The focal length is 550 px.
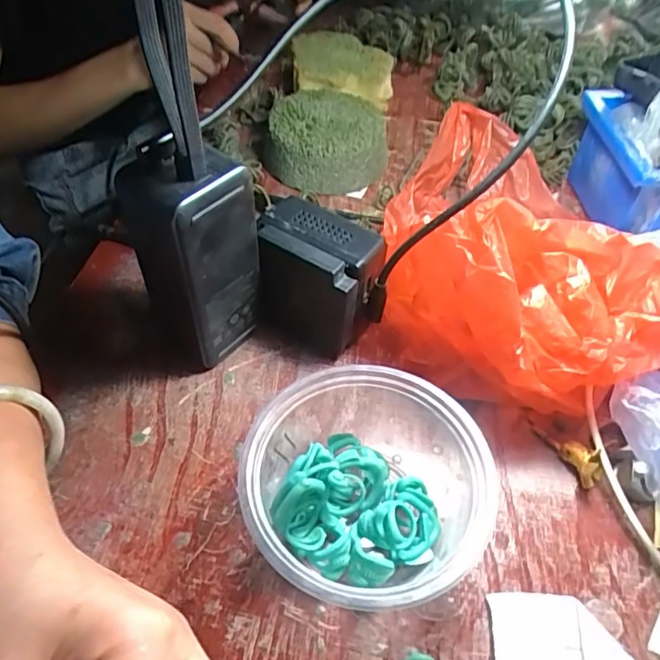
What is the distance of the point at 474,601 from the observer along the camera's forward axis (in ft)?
0.893

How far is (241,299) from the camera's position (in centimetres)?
33.6

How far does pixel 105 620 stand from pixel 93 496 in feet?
0.439

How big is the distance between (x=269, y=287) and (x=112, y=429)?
12.7 cm

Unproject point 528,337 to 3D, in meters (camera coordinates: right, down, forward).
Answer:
(0.106, 0.004, 0.290)

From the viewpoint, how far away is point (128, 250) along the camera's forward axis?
41.8 centimetres

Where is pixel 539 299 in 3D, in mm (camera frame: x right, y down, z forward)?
(113, -17, 293)

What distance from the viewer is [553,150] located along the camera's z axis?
20.62 inches

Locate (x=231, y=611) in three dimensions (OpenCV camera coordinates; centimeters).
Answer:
(-4.8, 13.7, 26.5)

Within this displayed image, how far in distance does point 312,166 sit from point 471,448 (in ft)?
0.936

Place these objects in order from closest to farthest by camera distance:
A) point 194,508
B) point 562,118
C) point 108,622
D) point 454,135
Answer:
point 108,622 < point 194,508 < point 454,135 < point 562,118

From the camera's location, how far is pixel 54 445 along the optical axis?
0.956ft

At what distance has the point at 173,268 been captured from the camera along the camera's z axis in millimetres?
292

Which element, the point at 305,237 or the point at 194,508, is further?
the point at 305,237

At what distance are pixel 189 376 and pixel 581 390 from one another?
23.9cm

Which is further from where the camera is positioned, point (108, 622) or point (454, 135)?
point (454, 135)

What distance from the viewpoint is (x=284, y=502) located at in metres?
0.251

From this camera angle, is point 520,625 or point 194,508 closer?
point 520,625

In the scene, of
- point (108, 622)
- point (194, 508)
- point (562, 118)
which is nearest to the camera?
point (108, 622)

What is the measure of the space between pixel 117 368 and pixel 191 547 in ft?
0.434

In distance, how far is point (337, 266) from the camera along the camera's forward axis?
1.041 ft

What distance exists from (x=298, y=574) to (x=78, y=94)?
557 millimetres

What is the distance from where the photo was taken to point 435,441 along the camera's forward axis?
32.9 cm
